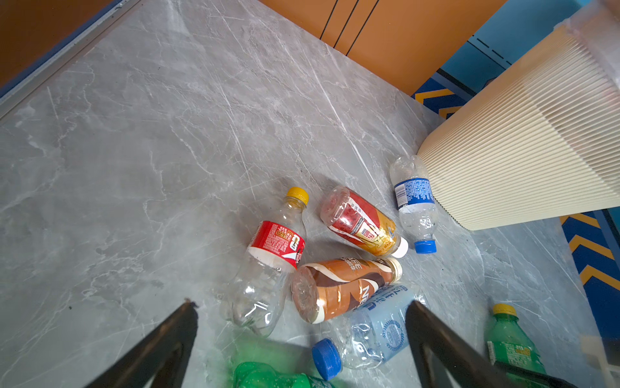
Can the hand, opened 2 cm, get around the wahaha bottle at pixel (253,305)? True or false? false
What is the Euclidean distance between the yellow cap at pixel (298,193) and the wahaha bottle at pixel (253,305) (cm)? 13.2 cm
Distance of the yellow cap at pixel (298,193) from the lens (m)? 0.283 m
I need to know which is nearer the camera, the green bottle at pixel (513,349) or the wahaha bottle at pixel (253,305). the wahaha bottle
